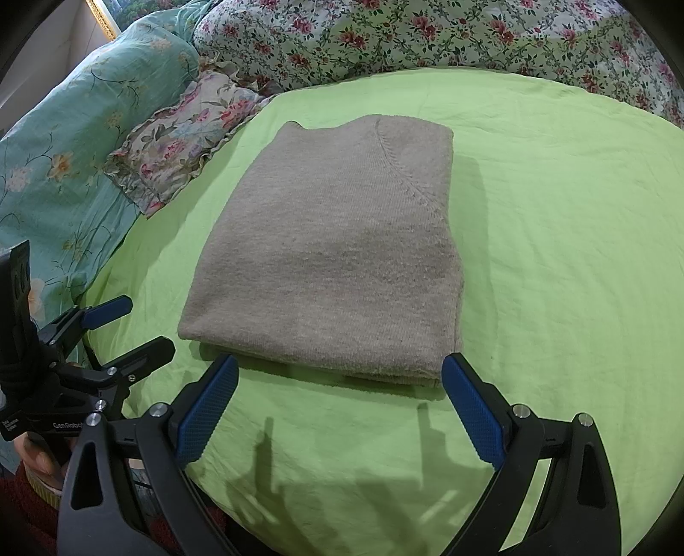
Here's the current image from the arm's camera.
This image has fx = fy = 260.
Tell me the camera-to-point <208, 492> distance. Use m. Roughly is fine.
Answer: 0.15m
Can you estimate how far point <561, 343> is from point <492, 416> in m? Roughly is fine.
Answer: 0.12m
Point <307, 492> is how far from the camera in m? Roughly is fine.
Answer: 0.14m
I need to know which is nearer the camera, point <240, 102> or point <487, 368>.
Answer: point <487, 368>
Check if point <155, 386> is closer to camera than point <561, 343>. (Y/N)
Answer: N
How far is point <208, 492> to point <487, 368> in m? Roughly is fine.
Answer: 0.24m
